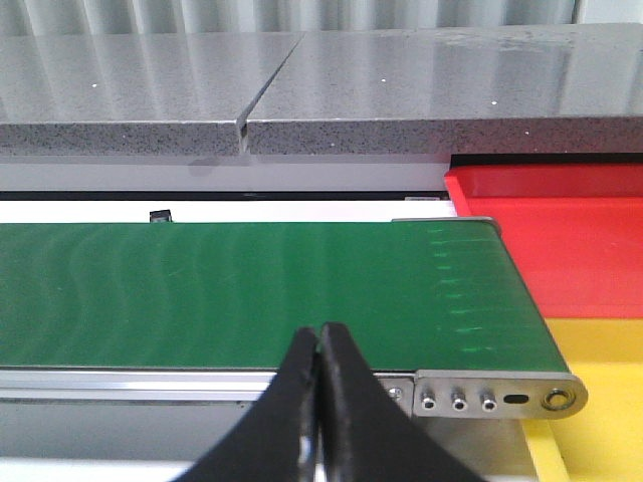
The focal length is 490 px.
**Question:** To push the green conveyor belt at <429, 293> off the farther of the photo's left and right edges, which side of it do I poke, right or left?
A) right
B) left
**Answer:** A)

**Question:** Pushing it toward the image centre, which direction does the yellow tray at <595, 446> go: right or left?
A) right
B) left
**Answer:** B)

